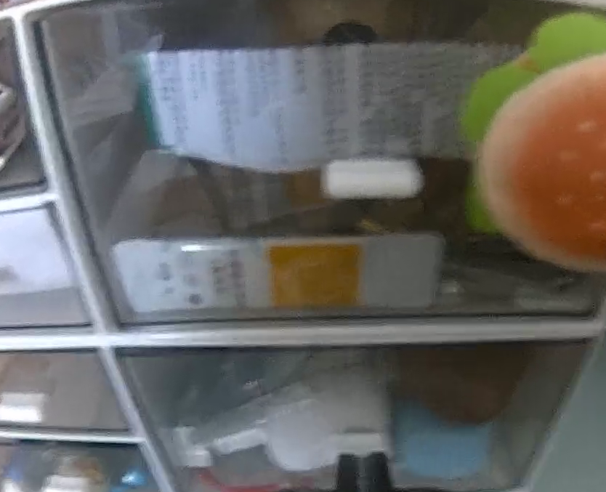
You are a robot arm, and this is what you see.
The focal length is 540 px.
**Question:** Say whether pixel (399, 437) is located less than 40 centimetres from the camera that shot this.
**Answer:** yes

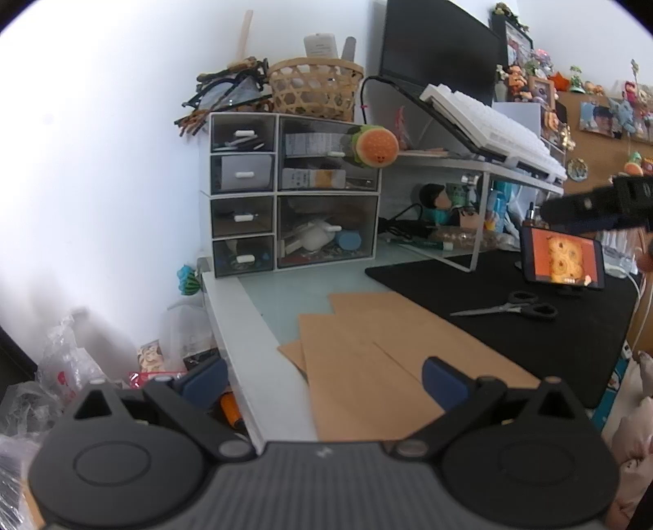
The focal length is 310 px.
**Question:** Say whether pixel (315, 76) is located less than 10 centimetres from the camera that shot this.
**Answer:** no

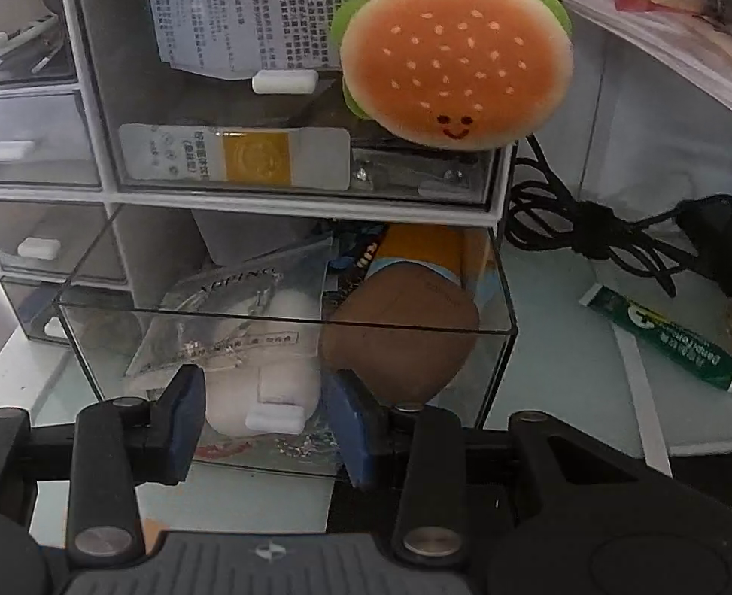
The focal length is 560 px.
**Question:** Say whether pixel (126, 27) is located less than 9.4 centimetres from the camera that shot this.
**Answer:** no

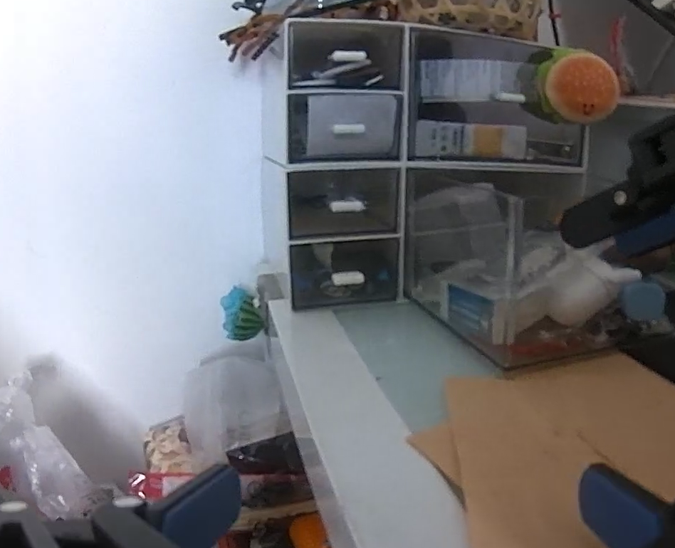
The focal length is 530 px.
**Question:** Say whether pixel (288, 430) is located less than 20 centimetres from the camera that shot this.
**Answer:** no

